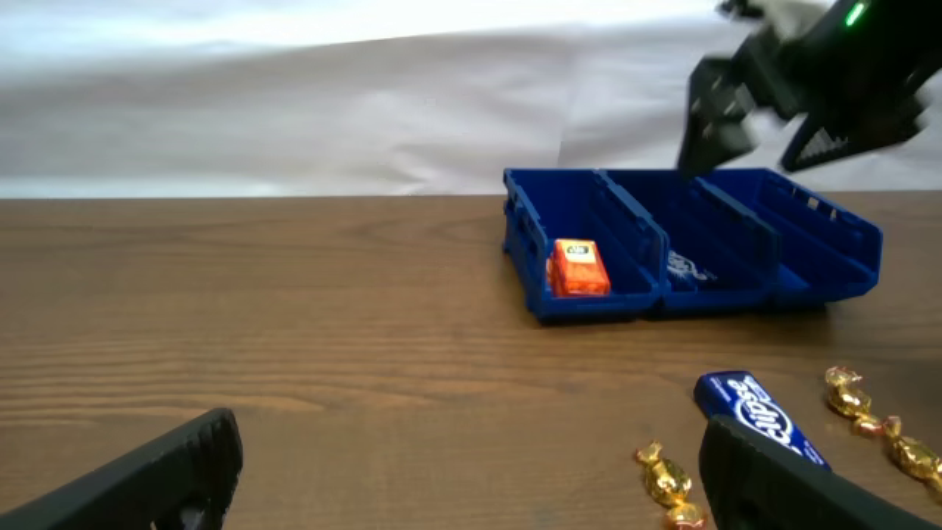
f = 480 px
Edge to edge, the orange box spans 4.5 cm.
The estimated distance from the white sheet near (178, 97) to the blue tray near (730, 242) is 58.6 cm.
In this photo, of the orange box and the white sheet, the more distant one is the white sheet.
